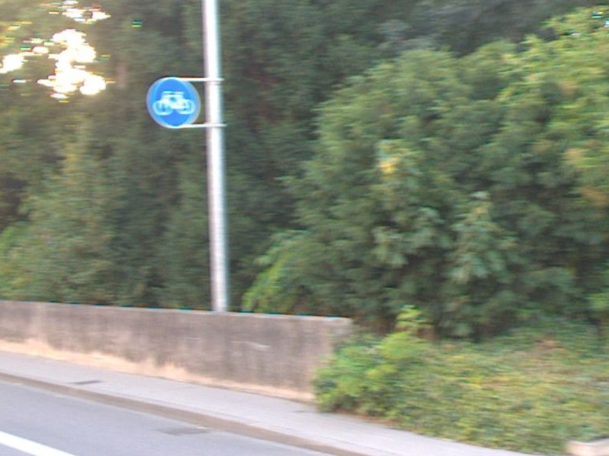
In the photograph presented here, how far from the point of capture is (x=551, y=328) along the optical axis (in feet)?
40.8

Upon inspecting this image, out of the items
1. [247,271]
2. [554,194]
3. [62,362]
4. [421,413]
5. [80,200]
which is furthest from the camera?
[80,200]

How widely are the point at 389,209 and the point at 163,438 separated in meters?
3.03

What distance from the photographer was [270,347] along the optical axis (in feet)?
45.8

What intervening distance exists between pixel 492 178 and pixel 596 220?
115 centimetres

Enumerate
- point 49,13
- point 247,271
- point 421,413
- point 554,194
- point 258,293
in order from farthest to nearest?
point 49,13, point 247,271, point 258,293, point 554,194, point 421,413

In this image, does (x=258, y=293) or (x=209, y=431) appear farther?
(x=258, y=293)

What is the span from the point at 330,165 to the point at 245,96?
3.92 meters

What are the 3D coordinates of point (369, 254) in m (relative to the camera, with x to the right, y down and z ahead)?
(0.68, 0.27, 13.49)

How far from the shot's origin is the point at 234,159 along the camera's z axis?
18243 mm

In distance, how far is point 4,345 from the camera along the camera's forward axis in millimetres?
21762

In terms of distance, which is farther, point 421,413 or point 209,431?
point 209,431

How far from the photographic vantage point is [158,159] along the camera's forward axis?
20.0 metres

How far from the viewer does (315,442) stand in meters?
11.3

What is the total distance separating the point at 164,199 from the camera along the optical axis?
20.0 meters

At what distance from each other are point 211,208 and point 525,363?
703 centimetres

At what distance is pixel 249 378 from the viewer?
566 inches

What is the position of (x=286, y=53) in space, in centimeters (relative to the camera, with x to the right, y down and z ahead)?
(-22, -227, 1786)

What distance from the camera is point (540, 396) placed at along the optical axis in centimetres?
1047

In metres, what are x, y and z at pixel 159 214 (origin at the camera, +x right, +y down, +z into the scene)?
(-2.31, -0.21, 21.33)

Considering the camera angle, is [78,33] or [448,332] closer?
[448,332]

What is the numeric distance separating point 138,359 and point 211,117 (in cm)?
327

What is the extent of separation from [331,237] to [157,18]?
6285 mm
